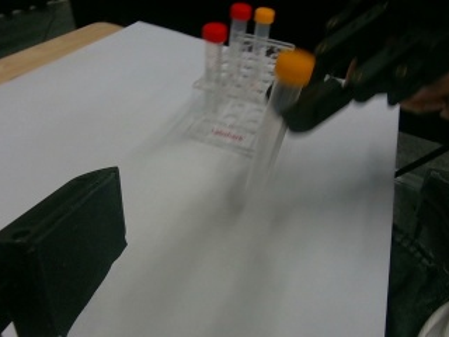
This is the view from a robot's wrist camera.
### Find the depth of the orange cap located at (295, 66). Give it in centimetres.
Roughly 16.2 cm

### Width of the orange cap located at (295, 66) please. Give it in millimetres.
Roughly 21 mm

